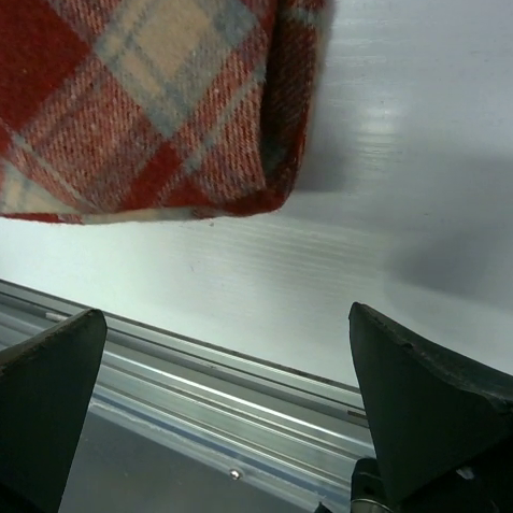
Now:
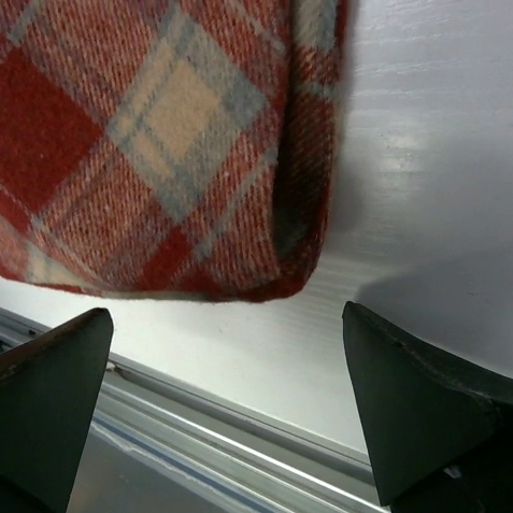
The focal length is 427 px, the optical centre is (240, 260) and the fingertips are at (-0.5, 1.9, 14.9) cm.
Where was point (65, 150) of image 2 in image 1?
[49, 66]
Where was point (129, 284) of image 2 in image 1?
[115, 202]
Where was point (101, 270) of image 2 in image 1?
[85, 190]
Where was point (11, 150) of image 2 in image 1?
out of view
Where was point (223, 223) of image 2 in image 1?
[213, 136]
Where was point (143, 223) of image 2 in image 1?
[131, 139]
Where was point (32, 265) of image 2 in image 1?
[6, 192]
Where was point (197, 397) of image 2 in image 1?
[163, 344]
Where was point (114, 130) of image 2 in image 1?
[102, 48]
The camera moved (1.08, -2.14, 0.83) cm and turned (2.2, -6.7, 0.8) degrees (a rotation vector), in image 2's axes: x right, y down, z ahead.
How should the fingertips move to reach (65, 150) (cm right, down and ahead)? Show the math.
In image 1: (49, 66)
Lens distortion: small
Corrected for the turn = (49, 66) rotated by (-2.2, 6.7, -0.8) degrees = (106, 95)
Parallax in y = 95 - 150 = -55 px
Pixels from centre = 95 - 260 = -165 px
Depth = (focal length * move down - pixels from centre * move ahead) / parallax = (427 * (-2.14) - (-165) * 0.83) / (-55) = (-913.78 - (-136.95)) / (-55) = -776.83 / (-55) = 14.1 cm
Right of the camera = (x - centre x) * depth / focal length = (65 - 240) * 14.1 / 427 = -5.8 cm
Down from the camera = (y - centre y) * depth / focal length = (150 - 260) * 14.1 / 427 = -3.6 cm
From the fingertips = (right, down, depth) - fingertips = (-5.8, -3.6, 14.1) - (-0.5, 1.9, 14.9) = (-5.3, -5.5, -0.8) cm
Between the fingers? no
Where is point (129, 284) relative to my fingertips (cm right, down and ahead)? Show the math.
In image 1: (115, 202)
Lens distortion: small
Corrected for the turn = (115, 202) rotated by (-2.2, 6.7, -0.8) degrees = (167, 221)
Parallax in y = 221 - 284 = -63 px
Pixels from centre = 221 - 260 = -39 px
Depth = (focal length * move down - pixels from centre * move ahead) / parallax = (427 * (-2.14) - (-39) * 0.83) / (-63) = (-913.78 - (-32.37)) / (-63) = -881.41 / (-63) = 14.0 cm
Right of the camera = (x - centre x) * depth / focal length = (129 - 240) * 14.0 / 427 = -3.6 cm
Down from the camera = (y - centre y) * depth / focal length = (284 - 260) * 14.0 / 427 = 0.8 cm
From the fingertips = (right, down, depth) - fingertips = (-3.6, 0.8, 14.0) - (-0.5, 1.9, 14.9) = (-3.1, -1.1, -0.9) cm
Between the fingers? maybe
